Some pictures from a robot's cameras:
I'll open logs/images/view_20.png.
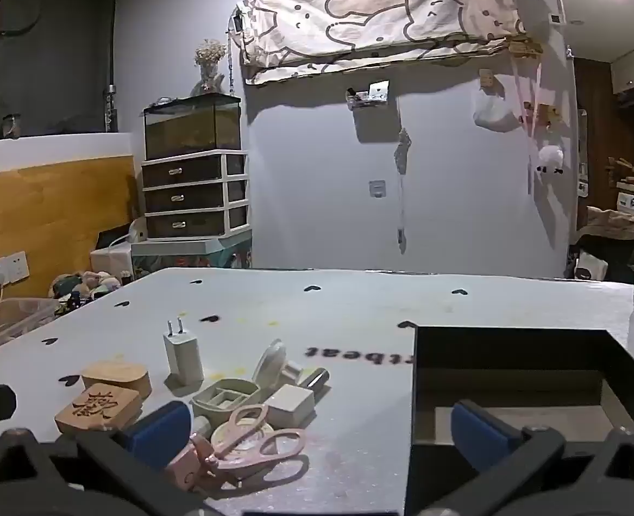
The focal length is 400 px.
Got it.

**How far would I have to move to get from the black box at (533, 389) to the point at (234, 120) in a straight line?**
About 1.278 m.

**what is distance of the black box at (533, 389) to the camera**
About 0.318 m.

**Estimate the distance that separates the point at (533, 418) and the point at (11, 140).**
About 1.462 m.

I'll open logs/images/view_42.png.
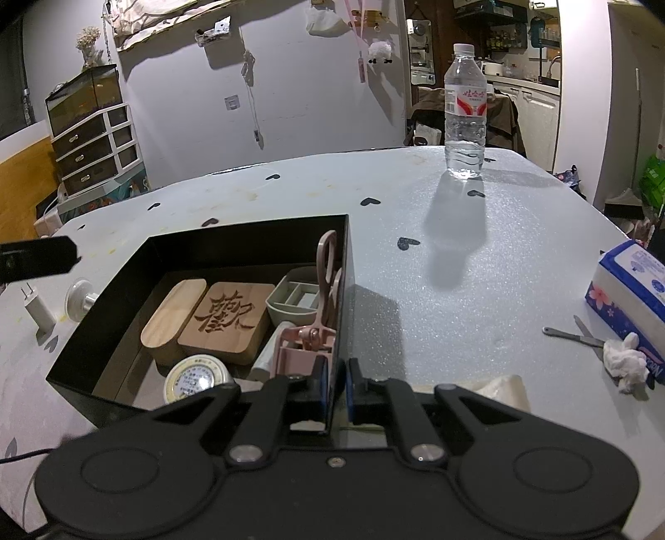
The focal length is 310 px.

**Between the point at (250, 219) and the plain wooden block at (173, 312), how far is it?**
About 0.206 m.

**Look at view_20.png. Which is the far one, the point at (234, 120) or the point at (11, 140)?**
The point at (234, 120).

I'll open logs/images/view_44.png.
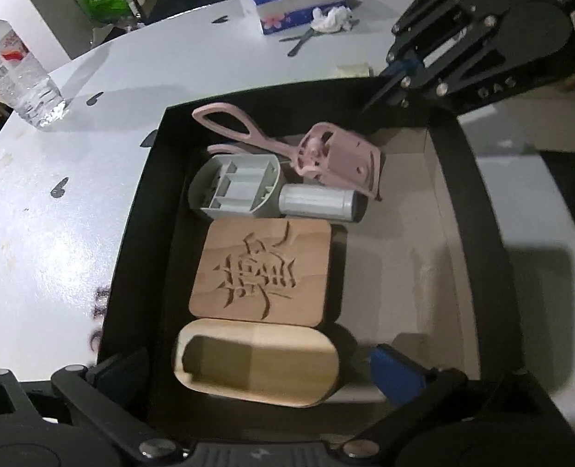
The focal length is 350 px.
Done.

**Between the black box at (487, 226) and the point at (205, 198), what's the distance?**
About 0.164 m.

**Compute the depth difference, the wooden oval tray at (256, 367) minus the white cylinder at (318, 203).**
About -0.047 m.

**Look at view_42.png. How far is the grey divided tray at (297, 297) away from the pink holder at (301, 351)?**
About 0.065 m.

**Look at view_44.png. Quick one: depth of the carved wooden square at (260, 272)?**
About 0.184 m.

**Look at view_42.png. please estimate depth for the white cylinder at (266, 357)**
About 0.195 m.

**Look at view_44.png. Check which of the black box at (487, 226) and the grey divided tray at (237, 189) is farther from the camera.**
The grey divided tray.

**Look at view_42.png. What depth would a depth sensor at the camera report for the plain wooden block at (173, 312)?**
About 0.229 m.

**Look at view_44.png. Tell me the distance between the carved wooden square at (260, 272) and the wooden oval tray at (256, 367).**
About 0.052 m.

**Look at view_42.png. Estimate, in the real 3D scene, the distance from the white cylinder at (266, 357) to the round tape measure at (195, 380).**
About 0.052 m.

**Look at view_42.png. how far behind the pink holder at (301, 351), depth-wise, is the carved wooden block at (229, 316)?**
About 0.042 m.

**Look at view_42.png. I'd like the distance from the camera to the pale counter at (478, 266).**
About 0.273 m.

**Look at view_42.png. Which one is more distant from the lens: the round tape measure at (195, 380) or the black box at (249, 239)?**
The black box.

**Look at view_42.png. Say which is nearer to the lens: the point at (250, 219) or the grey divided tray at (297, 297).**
The grey divided tray at (297, 297).

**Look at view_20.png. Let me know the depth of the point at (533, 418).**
About 0.290 m.

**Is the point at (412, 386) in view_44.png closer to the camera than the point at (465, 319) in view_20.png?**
Yep.

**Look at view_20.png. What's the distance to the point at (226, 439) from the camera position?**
About 0.277 m.

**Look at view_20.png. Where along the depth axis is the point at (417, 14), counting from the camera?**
About 1.094 m.

